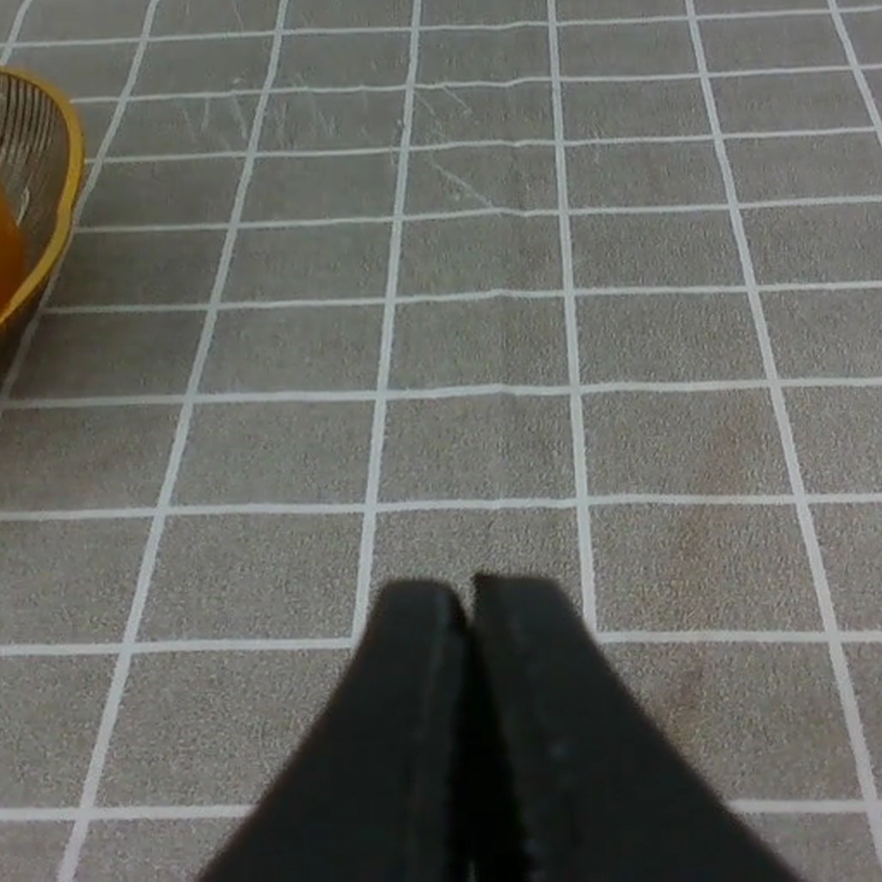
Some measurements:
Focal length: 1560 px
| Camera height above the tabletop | 244 mm. |
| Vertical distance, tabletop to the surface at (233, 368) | 0 mm. |
